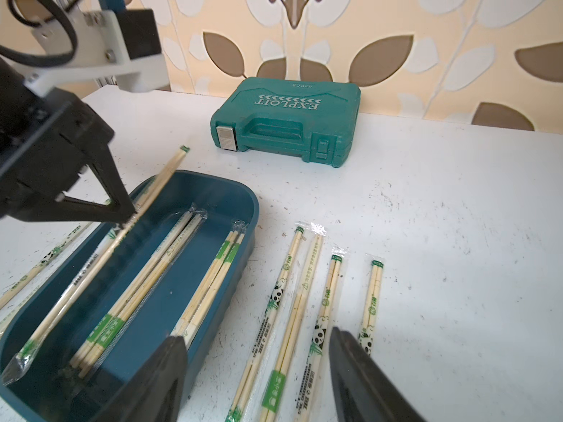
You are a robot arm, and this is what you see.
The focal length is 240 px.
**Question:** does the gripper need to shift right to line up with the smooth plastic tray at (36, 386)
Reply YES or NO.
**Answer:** NO

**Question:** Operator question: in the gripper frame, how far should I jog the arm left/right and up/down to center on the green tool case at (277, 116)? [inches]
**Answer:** In the gripper frame, pointing the fingers straight at the green tool case at (277, 116) calls for a shift of 1.5 in to the right and 1.6 in up.

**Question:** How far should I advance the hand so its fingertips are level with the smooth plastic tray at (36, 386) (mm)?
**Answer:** 60 mm along the approach axis.

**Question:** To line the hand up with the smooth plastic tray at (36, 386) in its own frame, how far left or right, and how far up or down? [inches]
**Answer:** Go 7.4 in to the left and 5.2 in down.

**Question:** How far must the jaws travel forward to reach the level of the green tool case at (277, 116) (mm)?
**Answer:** Close to 383 mm.

